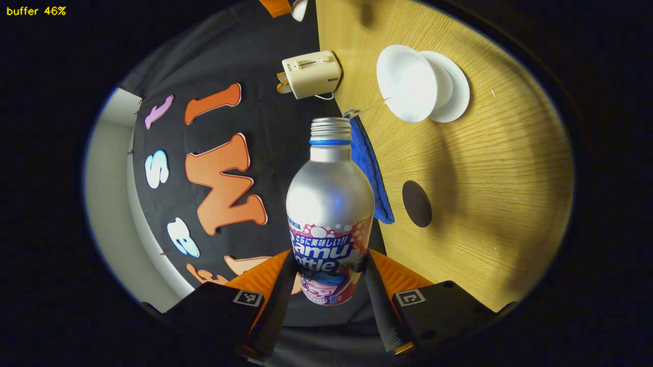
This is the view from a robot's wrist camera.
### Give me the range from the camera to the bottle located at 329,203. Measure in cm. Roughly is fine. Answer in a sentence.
The distance from the camera to the bottle located at 329,203 comes out to 9 cm.

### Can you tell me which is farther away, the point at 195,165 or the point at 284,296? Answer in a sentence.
Seen from the camera, of the point at 195,165 and the point at 284,296 the further one is the point at 195,165.

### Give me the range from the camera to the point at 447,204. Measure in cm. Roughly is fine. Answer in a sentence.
Relative to the camera, the point at 447,204 sits at a depth of 18 cm.

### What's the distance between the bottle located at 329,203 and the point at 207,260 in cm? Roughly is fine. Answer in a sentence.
The distance from the bottle located at 329,203 to the point at 207,260 is 80 cm.

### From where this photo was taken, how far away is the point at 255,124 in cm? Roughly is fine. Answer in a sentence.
The camera sees the point at 255,124 at a depth of 50 cm.

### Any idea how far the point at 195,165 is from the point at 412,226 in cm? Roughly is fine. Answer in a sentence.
The 3D distance between the point at 195,165 and the point at 412,226 comes to 75 cm.

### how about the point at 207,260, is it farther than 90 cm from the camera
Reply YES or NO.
NO

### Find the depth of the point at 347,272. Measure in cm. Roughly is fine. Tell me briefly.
The point at 347,272 sits 10 cm from the camera.

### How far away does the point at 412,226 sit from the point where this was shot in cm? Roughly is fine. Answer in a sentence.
Measured from the camera, the point at 412,226 is 31 cm away.

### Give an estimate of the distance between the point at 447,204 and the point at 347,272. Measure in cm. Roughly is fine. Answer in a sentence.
The real-world distance between the point at 447,204 and the point at 347,272 is approximately 18 cm.

